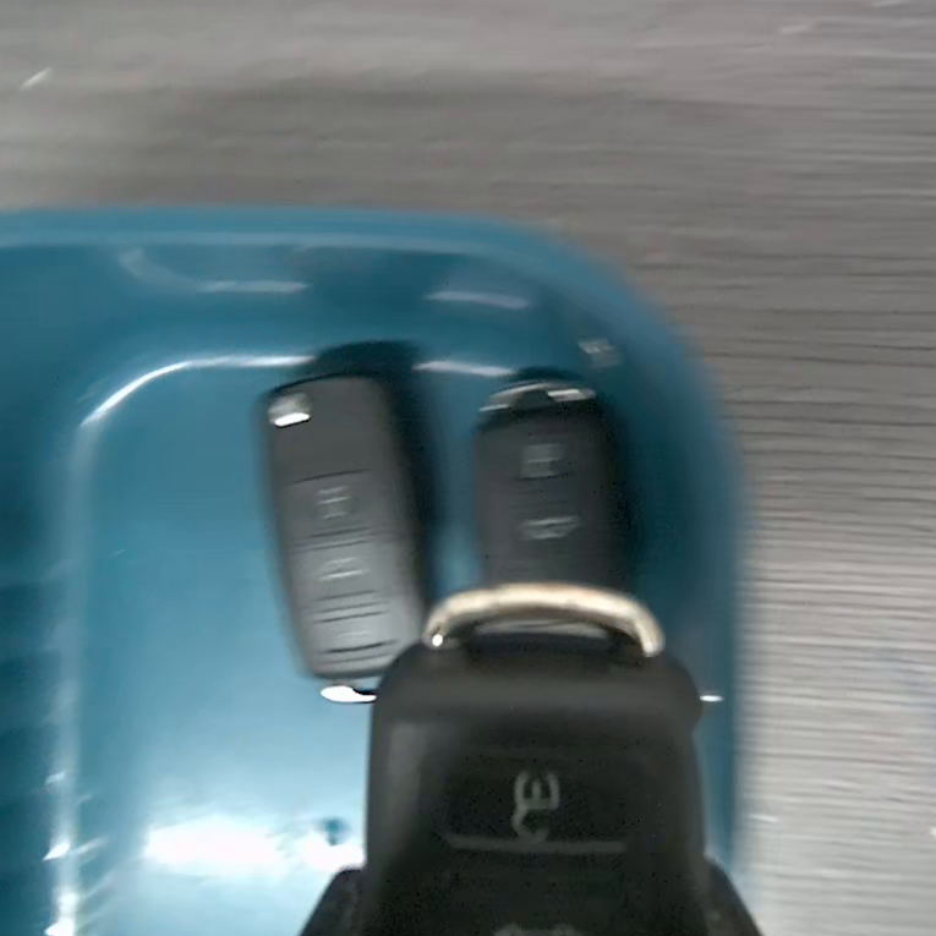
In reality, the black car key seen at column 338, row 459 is 0.029 m wide.
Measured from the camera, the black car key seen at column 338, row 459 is 0.168 m away.
